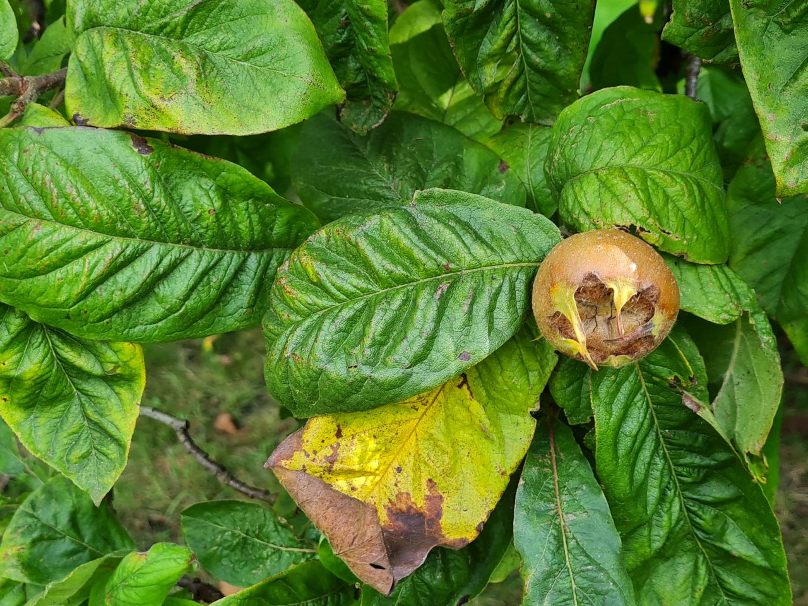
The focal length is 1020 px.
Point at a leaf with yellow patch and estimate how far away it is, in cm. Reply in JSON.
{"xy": [417, 464], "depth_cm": 31.0}
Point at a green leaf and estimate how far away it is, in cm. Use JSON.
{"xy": [400, 300], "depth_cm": 28.6}
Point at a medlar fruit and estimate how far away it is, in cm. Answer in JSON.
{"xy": [605, 297], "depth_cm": 26.5}
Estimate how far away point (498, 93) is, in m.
0.328
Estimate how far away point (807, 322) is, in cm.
33.4
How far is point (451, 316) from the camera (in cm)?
28.4
